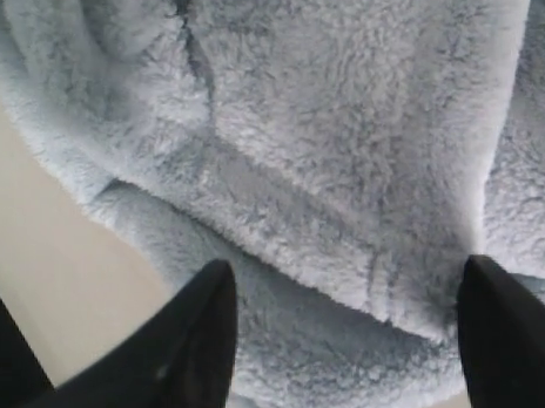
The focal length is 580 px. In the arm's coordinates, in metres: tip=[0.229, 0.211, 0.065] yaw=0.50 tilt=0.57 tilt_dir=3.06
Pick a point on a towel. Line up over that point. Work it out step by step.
Towel: at (361, 111)
Going straight down, the gripper lands at: (371, 283)
Gap right in the picture ≈ -0.002 m
Gap up in the picture ≈ 0.040 m
Picture right, in the arm's axes = (cos(yaw), sin(yaw)) = (cos(0.50), sin(0.50)) = (0.878, 0.479)
Picture up, in the arm's axes = (-sin(yaw), cos(yaw)) = (-0.479, 0.878)
Move = gap right * picture right + gap up * picture up = -0.002 * (0.878, 0.479) + 0.040 * (-0.479, 0.878) = (-0.021, 0.034) m
Goal = tip + move = (0.229, 0.211) + (-0.021, 0.034) = (0.208, 0.245) m
Distance to move = sqrt((-0.021)^2 + 0.034^2) = 0.040 m
Lined up already (within 0.02 m)? 0.040 >= 0.02, so no
